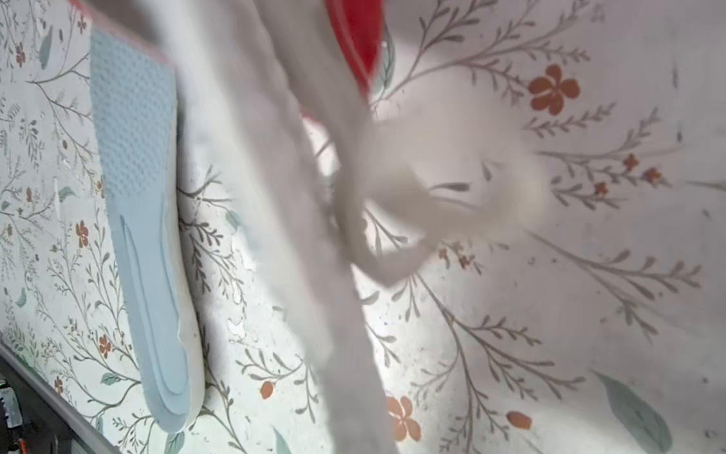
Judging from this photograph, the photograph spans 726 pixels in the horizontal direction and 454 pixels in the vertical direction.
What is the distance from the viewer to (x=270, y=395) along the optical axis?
0.689ft

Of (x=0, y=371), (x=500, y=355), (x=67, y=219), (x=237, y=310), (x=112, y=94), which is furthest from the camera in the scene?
(x=0, y=371)

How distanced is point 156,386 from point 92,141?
6.49 inches

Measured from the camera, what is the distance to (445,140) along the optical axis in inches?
6.11

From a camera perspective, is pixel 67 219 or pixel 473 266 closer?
pixel 473 266

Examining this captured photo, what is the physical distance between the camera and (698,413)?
0.357 feet

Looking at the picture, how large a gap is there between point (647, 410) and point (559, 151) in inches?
3.00

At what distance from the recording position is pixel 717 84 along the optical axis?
0.11m

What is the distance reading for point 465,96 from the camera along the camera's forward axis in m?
0.15

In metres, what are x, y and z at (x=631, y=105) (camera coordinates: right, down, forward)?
(0.076, -0.032, 0.121)

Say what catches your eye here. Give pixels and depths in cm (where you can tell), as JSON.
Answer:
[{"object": "loose lace", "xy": [446, 188]}, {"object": "insole", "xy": [147, 241], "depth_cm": 25.5}]

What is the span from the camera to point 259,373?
0.21 m

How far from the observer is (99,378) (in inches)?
12.48

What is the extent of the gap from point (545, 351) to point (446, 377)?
0.04 metres

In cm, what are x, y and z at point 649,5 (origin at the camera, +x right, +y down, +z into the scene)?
(7.9, -5.6, 11.9)

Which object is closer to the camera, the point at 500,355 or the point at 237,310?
the point at 500,355

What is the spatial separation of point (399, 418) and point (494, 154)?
0.10m

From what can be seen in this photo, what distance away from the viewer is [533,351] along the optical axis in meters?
0.14
